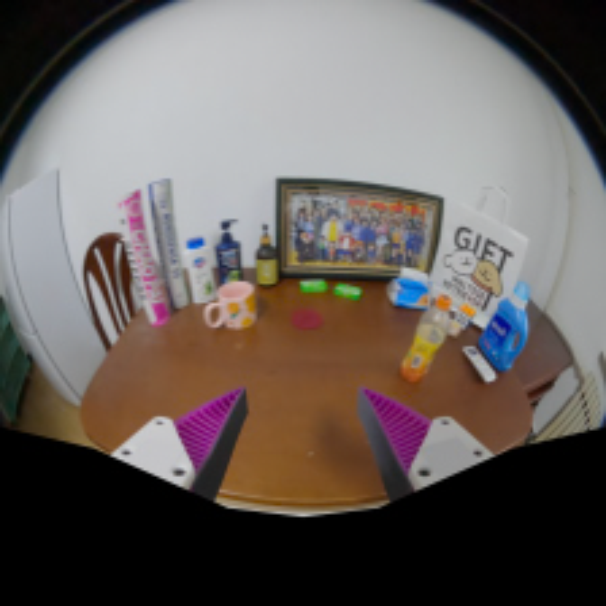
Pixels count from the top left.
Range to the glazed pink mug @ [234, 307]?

roughly 56.8 cm

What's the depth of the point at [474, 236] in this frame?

roughly 57.2 cm

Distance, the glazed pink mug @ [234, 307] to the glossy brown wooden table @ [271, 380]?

roughly 20.6 cm

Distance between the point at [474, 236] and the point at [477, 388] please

roughly 45.1 cm

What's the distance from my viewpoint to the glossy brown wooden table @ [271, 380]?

roughly 47.9 cm

